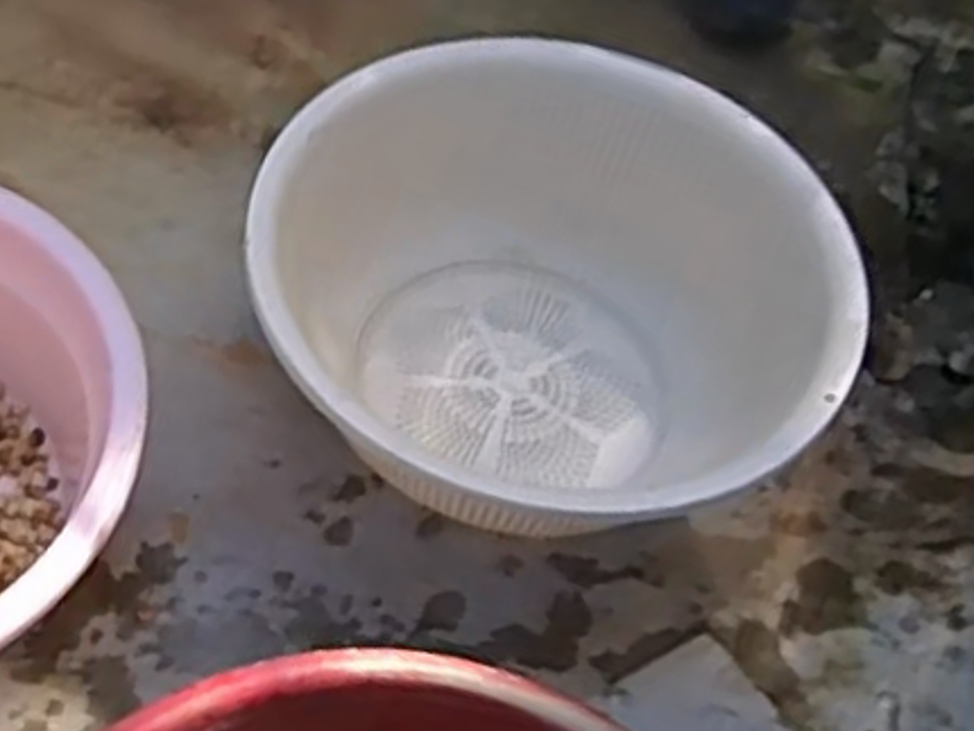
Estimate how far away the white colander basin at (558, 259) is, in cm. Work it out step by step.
Endpoints: (244, 279), (867, 279)
Real size ≈ 40.0 cm
Size in the image = 867 − 244 = 623 px
Focal length ≈ 1380 px
Distance from the camera = focal length × real size / size in the image = 1380 × 40.0 / 623 = 88.6 cm
